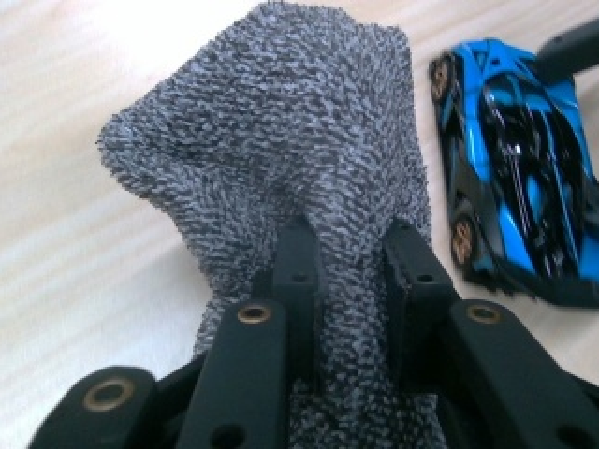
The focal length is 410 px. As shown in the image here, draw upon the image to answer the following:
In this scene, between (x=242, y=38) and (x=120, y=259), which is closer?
(x=242, y=38)

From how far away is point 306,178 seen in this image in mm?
80

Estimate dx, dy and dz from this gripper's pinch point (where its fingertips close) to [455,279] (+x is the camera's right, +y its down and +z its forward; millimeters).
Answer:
(58, 17, 65)

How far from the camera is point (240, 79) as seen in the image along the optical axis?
3.24 inches

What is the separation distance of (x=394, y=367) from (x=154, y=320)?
0.11m

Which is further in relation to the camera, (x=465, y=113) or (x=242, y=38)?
(x=465, y=113)

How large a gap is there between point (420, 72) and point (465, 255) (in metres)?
0.11

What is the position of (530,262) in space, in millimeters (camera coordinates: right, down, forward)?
(91, 15, 158)

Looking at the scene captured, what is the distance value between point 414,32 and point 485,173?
11.3 centimetres

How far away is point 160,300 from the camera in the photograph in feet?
0.53

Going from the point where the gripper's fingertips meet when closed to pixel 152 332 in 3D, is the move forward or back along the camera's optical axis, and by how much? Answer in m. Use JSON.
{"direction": "forward", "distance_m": 0.044}

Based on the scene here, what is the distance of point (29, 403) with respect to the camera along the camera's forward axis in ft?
0.47

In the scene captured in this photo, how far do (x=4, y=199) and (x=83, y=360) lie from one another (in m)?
0.08

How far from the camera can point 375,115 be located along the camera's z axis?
0.275 feet

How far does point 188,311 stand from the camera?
0.16m

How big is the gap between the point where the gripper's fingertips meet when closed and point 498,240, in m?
0.08

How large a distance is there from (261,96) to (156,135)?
25mm

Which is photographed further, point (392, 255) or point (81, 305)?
point (81, 305)

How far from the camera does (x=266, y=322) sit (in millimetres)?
62

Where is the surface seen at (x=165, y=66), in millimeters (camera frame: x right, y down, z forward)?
(-68, -81, 207)

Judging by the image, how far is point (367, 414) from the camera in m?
0.07

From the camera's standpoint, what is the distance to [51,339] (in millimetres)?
153

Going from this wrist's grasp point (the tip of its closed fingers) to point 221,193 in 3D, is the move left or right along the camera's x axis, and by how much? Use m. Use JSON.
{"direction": "left", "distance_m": 0.028}

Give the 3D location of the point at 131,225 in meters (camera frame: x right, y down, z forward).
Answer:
(-0.071, 0.000, 0.173)

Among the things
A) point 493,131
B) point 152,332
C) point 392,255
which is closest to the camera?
point 392,255

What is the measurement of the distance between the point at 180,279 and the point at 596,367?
18.1cm

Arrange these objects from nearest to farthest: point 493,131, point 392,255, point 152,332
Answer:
point 392,255, point 152,332, point 493,131
